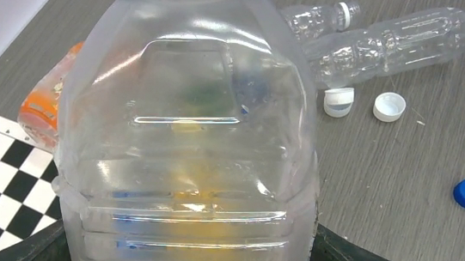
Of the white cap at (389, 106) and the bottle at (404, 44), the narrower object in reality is the white cap.
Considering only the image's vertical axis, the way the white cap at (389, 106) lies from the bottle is down.
